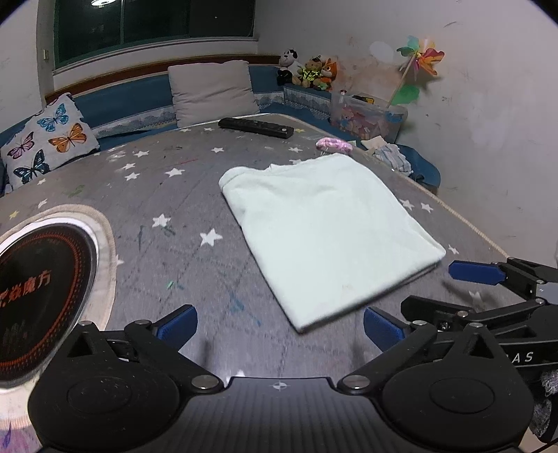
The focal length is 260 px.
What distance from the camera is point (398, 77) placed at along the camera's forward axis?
120.9cm

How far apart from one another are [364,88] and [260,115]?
1269 mm

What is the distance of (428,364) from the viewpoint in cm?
6.0

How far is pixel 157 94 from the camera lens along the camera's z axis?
1389 millimetres

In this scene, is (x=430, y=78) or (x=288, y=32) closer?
(x=430, y=78)

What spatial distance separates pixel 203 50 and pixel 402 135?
196.4 cm

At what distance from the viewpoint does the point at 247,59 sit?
1916 mm

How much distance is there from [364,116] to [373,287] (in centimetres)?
137.1

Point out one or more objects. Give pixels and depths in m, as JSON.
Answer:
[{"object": "black remote", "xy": [256, 127], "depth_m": 0.486}]

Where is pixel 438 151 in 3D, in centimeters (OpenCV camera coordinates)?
(89.6, -53.4, 121.3)

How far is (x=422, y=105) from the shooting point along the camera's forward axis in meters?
1.167

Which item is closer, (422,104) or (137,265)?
(137,265)

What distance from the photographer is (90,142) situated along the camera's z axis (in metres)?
1.103

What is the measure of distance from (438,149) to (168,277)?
1.522 m

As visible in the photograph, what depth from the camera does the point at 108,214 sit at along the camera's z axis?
10.73 inches

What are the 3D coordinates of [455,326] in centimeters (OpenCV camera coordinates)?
(9.8, 4.6, 11.6)

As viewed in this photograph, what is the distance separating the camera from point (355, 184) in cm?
29.4
